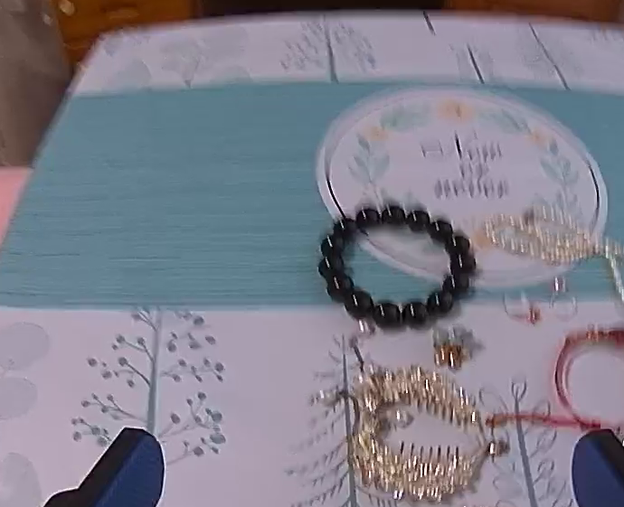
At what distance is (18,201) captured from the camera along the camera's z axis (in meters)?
0.385

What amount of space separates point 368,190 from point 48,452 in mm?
256

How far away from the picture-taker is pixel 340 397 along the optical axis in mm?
274

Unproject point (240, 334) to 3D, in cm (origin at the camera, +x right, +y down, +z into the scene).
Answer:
(-4.0, 4.4, 30.1)

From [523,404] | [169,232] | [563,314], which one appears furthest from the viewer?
[169,232]

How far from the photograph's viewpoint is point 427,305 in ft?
0.975

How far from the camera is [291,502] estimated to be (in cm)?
23.9

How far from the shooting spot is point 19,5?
103.8 centimetres

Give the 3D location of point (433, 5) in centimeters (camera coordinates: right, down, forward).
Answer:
(22.8, -48.8, 99.3)

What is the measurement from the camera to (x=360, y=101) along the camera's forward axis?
0.437 meters

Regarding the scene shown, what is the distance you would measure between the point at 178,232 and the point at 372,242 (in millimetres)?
124

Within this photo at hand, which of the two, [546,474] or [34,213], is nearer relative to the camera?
[546,474]

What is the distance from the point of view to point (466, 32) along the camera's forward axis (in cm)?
51.6

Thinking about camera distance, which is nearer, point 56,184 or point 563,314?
point 563,314

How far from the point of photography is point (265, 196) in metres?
0.370

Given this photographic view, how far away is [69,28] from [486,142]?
1051mm

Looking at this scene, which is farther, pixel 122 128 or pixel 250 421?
pixel 122 128

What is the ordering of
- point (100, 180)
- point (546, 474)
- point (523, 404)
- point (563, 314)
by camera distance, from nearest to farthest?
point (546, 474) → point (523, 404) → point (563, 314) → point (100, 180)

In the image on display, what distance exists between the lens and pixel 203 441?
0.261 m

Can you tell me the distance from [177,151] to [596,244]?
30.6cm

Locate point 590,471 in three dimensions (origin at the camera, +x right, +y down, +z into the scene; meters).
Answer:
(0.057, 0.045, 0.098)

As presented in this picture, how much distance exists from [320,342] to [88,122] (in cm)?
29.5

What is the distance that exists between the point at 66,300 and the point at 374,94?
285 millimetres
